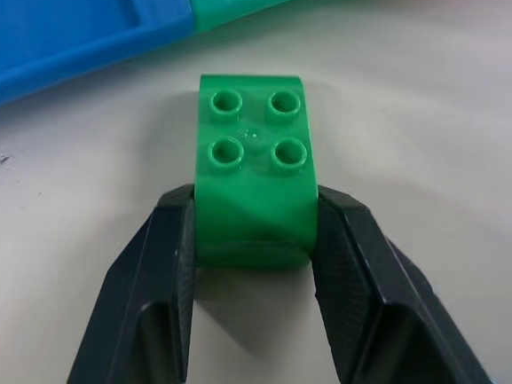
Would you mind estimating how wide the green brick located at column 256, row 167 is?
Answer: 3.0 cm
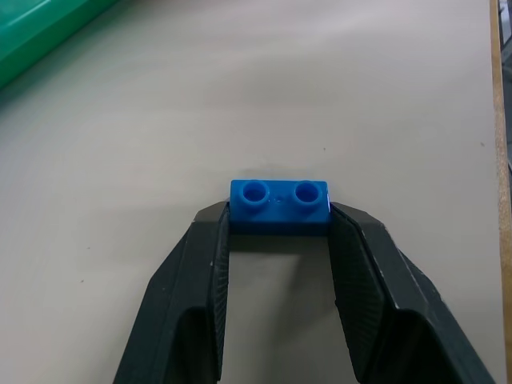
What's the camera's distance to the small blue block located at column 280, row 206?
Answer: 9.8 cm
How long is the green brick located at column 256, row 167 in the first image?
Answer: 5.7 cm
